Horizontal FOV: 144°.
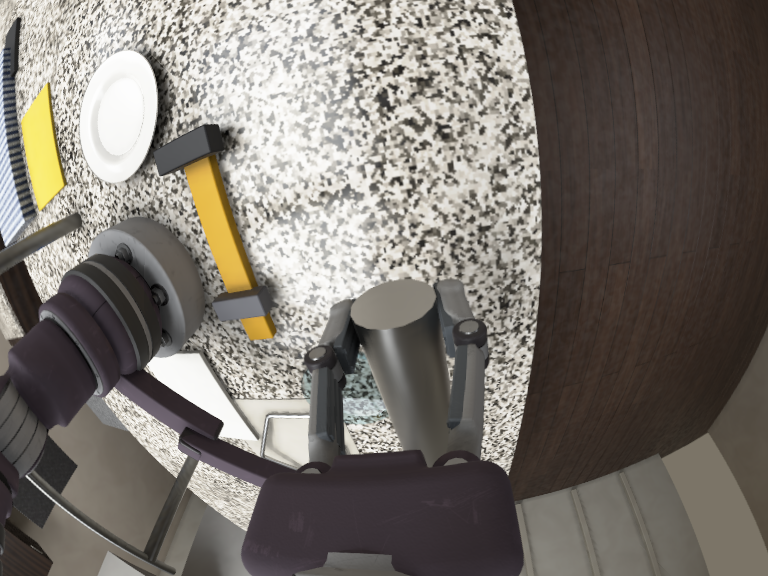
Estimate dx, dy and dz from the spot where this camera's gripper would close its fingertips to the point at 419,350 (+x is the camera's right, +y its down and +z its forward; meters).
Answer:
(0.008, 0.010, -0.012)

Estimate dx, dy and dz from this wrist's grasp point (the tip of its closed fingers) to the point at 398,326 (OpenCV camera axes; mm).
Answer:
(0, -1, -19)

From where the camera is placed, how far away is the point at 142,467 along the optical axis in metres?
2.211

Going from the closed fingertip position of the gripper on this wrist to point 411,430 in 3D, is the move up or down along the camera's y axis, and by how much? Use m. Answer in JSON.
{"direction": "down", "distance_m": 0.058}

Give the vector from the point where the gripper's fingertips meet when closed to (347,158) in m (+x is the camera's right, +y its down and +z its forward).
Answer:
(-0.036, -0.122, 0.107)

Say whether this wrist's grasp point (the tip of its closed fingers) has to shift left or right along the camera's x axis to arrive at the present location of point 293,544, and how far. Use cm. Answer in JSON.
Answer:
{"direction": "left", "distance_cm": 2.2}

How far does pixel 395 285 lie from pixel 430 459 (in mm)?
107

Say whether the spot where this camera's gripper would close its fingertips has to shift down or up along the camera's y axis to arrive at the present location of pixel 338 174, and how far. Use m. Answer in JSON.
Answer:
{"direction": "up", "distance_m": 0.110}

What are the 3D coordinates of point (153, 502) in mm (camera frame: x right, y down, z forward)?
(-2620, 2438, 2145)

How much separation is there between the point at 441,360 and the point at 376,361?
0.029 m

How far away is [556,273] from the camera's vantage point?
46.41 inches

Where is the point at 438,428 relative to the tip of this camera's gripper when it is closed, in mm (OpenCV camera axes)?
(22, 58, 16)

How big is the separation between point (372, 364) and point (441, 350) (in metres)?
0.030

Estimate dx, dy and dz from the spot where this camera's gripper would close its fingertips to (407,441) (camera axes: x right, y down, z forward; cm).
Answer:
(0.7, 6.9, 2.4)

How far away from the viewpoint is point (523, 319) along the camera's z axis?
301mm

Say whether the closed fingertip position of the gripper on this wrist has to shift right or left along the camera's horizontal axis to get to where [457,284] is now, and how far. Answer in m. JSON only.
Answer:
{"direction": "right", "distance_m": 0.025}

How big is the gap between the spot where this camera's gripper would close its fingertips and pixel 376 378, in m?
0.028

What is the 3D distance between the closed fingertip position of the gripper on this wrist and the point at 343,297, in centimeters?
17.6

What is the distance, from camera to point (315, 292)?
0.298m

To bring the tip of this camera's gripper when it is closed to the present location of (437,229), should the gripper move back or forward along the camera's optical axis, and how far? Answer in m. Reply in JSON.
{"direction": "forward", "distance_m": 0.133}
